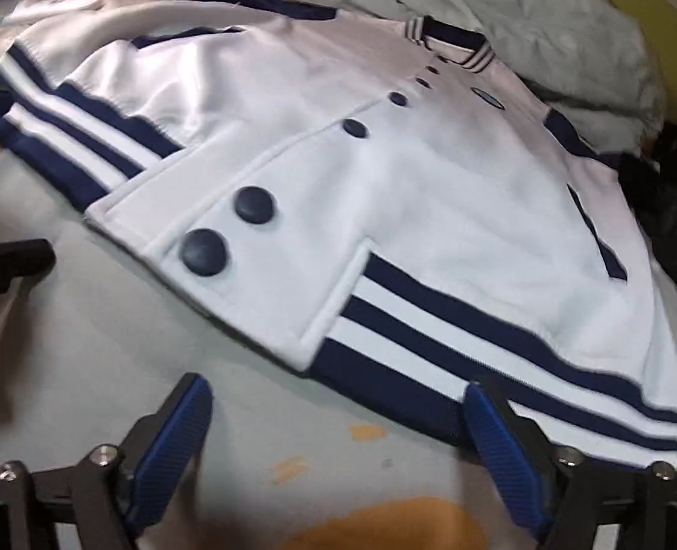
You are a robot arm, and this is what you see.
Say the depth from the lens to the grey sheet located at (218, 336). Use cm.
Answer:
11.1
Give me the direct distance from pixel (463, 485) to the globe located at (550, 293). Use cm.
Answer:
not in this picture
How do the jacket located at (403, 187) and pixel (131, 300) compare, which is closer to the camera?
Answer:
pixel (131, 300)
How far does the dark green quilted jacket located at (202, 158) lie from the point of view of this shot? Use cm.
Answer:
no dark green quilted jacket in view
